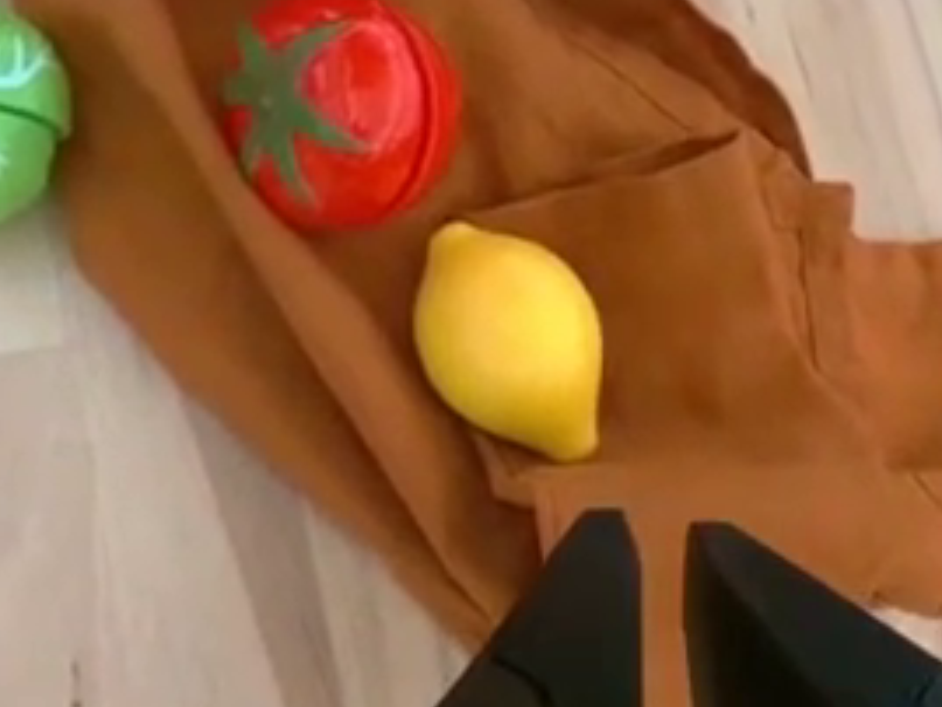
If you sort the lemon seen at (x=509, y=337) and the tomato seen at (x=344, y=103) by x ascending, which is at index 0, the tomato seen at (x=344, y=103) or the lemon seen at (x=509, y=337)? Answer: the tomato
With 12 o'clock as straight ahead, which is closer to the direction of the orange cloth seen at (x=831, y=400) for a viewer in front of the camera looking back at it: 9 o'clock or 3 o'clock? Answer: 9 o'clock
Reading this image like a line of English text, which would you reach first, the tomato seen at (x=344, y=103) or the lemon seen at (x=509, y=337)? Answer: the tomato
